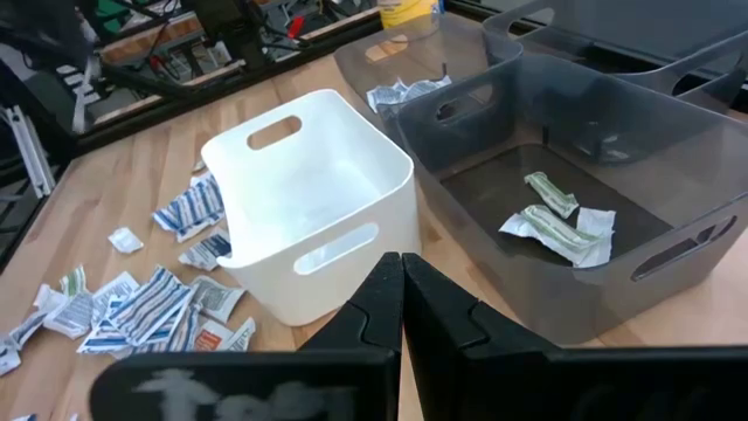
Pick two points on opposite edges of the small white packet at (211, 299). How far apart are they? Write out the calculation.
True span ≈ 2.7 cm
Opposite edges: (205, 313), (219, 283)
Span in the image = sqrt((219 - 205)^2 + (313 - 283)^2) = 33 px
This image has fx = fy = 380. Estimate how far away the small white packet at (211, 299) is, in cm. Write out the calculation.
Distance = focal length * true span / span in the image = 380 * 2.7 / 33 = 31.1 cm
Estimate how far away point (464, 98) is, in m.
0.313
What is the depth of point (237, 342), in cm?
27.2
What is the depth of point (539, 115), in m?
0.329
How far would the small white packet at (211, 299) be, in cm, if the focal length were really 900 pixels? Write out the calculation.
Distance = focal length * true span / span in the image = 900 * 2.7 / 33 = 73.6 cm
